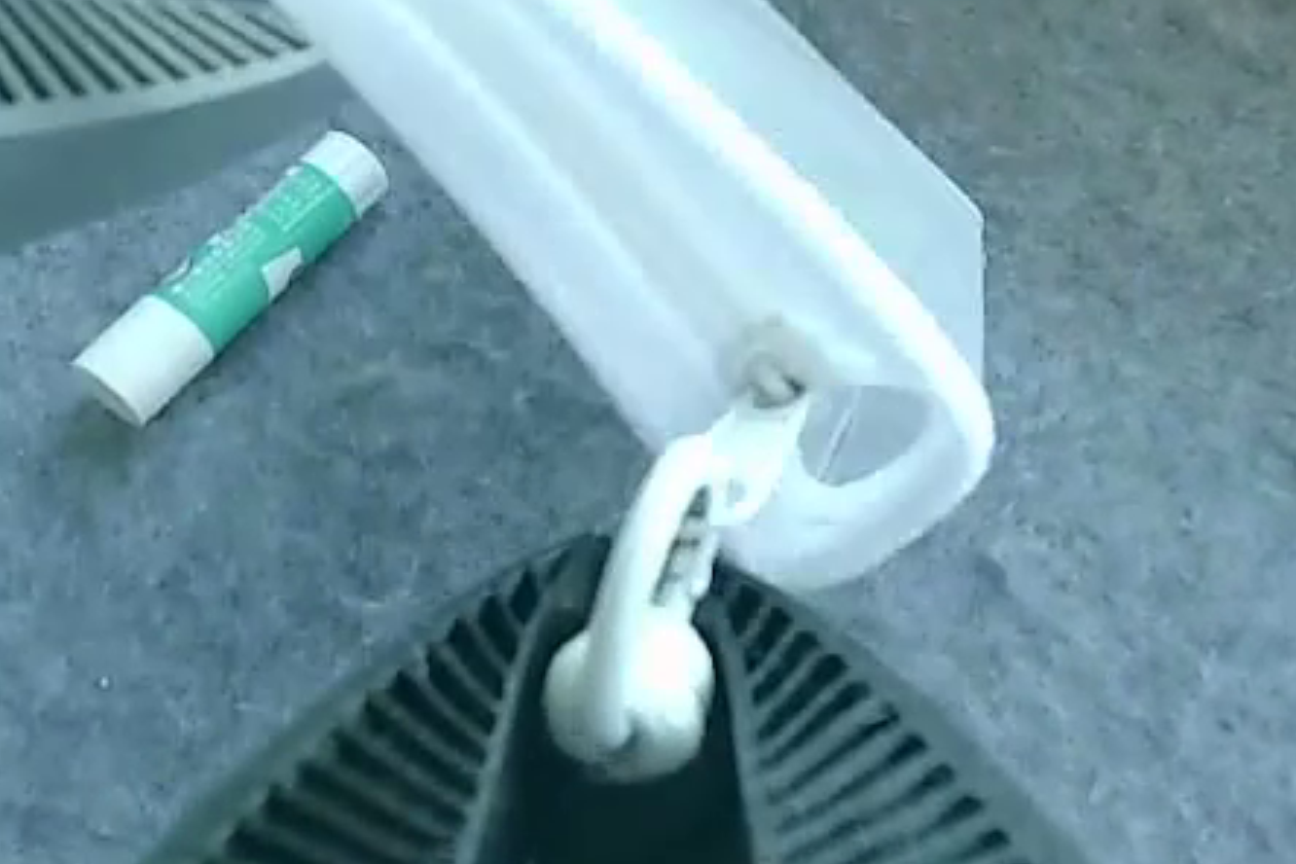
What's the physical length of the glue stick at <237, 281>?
3 inches
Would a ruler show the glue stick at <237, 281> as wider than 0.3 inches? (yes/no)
yes
